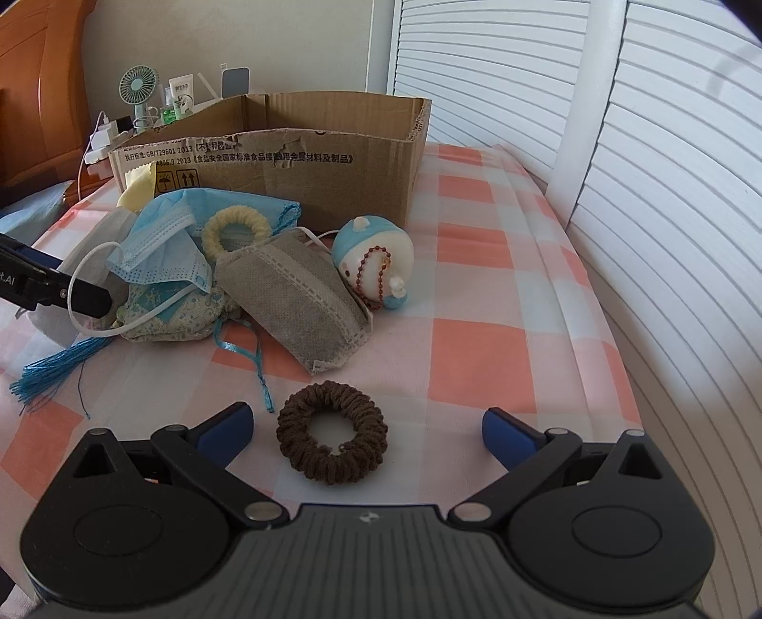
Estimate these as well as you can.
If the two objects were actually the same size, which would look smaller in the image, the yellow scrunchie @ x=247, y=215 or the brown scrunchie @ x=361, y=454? the yellow scrunchie
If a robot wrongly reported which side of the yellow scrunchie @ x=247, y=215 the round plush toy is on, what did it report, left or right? left
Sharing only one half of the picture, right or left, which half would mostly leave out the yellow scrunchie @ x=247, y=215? right
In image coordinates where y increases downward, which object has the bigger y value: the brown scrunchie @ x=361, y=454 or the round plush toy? the brown scrunchie
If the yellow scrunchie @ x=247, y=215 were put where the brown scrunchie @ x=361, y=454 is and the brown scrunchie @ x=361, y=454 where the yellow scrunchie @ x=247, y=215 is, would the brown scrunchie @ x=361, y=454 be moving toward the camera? no
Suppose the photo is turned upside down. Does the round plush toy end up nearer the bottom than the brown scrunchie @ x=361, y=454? yes
